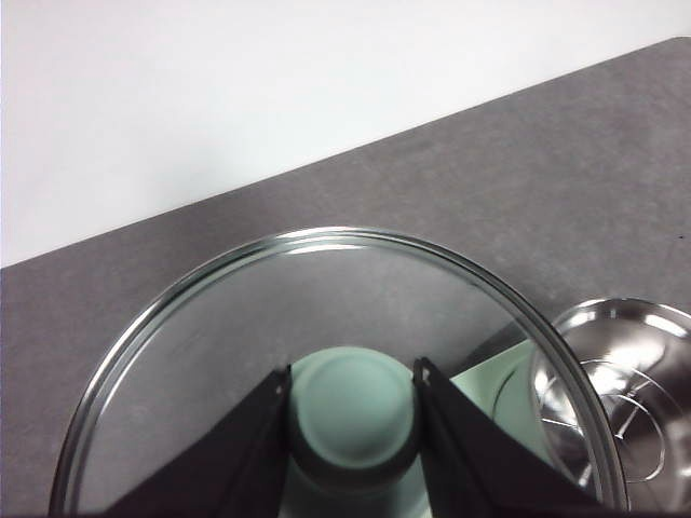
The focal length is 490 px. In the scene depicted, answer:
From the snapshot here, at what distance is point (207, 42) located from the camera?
424mm

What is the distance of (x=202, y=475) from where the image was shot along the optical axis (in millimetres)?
75

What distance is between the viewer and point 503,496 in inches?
2.70

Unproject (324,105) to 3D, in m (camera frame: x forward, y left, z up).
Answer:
(0.540, 0.032, 0.170)

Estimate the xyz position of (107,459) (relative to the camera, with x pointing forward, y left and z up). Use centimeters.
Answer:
(14.1, 7.0, -5.7)

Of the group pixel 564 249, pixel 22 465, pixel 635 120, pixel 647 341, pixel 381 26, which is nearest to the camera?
pixel 647 341

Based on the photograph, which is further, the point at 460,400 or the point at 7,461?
the point at 7,461

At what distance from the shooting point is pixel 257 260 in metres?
0.170

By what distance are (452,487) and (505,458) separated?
0.046ft

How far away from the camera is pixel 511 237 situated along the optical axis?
54.6cm

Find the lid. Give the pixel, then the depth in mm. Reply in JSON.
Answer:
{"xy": [195, 324], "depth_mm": 164}

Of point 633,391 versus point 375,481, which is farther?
point 633,391

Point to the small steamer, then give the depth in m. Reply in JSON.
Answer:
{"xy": [626, 399], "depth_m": 0.398}

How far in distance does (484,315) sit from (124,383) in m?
0.351

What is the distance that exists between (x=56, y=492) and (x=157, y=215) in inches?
17.60

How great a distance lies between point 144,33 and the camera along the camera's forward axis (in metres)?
0.393

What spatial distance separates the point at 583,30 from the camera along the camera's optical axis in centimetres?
66.5

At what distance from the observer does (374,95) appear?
0.566 meters

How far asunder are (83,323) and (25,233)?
10.8 centimetres
